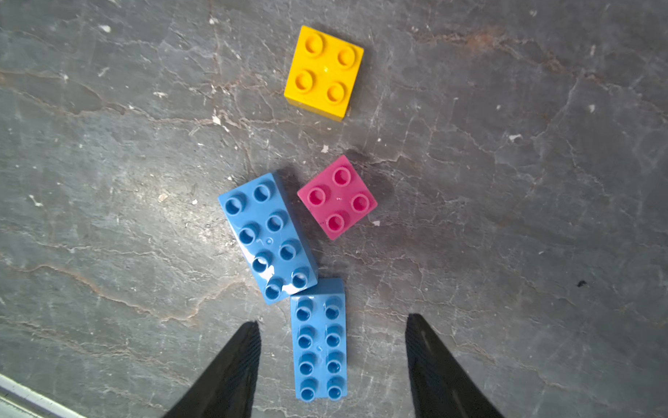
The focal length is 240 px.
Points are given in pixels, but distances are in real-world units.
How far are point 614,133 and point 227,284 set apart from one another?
9.99 inches

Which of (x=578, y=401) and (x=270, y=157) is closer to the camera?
(x=270, y=157)

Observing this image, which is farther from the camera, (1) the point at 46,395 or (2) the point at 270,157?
(1) the point at 46,395

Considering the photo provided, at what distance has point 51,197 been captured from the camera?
0.141 m

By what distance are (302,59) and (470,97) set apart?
0.098m

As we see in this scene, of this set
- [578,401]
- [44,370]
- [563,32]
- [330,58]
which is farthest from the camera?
[578,401]

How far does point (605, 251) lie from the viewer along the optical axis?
6.53 inches

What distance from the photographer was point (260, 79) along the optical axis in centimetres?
13.5

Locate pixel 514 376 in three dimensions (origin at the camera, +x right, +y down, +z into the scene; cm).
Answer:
(12.8, 11.1, 18.1)

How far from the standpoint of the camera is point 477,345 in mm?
174

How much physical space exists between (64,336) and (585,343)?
35.4cm

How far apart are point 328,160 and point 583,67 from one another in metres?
0.156

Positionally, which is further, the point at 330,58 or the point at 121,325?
the point at 121,325

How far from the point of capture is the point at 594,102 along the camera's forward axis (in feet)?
0.483

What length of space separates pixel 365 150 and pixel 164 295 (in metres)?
0.153

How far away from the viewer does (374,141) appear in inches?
5.70

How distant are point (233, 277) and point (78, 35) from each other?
152mm

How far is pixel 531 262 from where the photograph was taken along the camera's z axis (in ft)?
0.540

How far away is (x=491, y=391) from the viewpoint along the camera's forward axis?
18.2cm

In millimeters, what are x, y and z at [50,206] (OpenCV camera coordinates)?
(-171, -1, 142)

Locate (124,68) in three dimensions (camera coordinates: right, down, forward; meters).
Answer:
(-0.117, -0.073, 0.130)

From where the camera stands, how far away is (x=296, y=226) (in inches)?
5.40

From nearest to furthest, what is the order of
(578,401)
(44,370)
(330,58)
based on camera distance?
1. (330,58)
2. (44,370)
3. (578,401)
